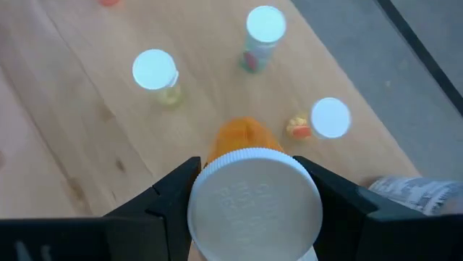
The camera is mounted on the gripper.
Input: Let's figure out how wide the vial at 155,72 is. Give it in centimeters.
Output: I'd estimate 2.3 cm.
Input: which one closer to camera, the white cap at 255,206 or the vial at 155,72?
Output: I'd say the white cap.
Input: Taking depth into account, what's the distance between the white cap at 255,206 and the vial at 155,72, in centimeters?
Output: roughly 10.5 cm
